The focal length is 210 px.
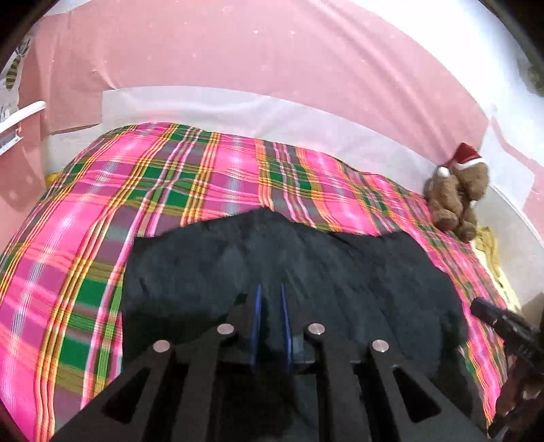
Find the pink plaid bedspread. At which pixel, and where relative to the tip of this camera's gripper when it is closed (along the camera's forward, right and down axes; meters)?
(169, 190), offset (0.203, -0.174, -0.111)

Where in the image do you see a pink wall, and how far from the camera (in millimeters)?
(272, 61), 465 millimeters

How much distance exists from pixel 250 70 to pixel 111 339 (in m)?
0.69

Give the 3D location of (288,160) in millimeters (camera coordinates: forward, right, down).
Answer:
(566, 55, -207)

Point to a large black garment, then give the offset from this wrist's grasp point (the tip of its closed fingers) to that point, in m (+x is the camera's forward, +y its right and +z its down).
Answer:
[306,272], offset (0.061, 0.035, 0.001)

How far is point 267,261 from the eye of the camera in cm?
18.7

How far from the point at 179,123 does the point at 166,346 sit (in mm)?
686

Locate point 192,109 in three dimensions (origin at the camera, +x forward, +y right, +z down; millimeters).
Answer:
(542, -240, -389)

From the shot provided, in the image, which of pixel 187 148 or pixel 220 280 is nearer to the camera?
pixel 220 280

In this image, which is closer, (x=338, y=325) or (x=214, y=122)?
(x=338, y=325)

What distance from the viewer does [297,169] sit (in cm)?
53.4

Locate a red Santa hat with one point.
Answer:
(464, 154)

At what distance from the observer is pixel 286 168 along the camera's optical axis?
0.52m

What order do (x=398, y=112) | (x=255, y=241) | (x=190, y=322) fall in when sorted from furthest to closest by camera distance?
(x=398, y=112) → (x=255, y=241) → (x=190, y=322)

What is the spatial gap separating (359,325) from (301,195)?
13.44 inches

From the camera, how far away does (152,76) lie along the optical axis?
440 millimetres

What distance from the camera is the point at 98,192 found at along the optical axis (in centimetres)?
27.1

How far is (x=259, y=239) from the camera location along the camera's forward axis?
7.94 inches

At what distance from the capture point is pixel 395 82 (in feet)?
1.61

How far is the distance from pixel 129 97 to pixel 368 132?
0.84 metres

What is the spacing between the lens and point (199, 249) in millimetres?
186
